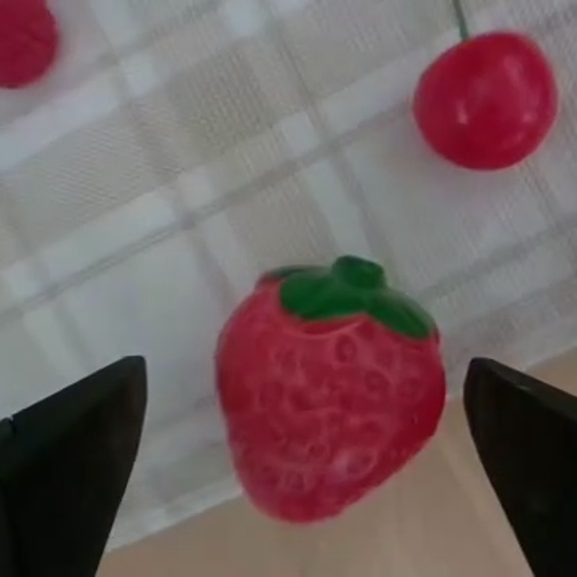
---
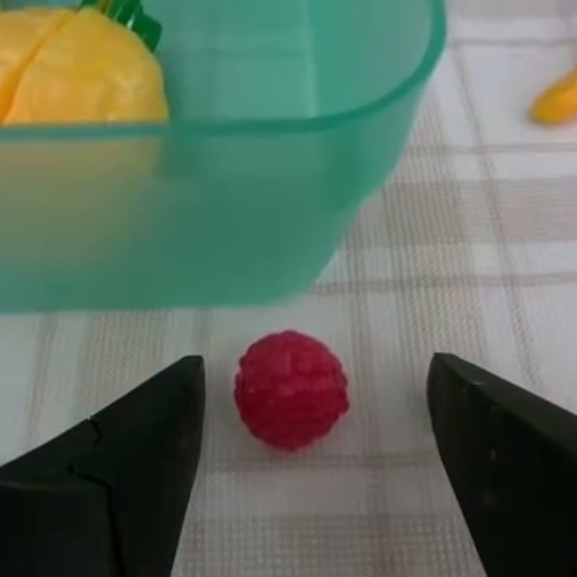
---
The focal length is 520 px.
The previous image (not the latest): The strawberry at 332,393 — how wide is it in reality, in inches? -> 1.5 in.
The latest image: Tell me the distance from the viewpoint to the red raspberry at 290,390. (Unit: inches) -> 3.8 in.
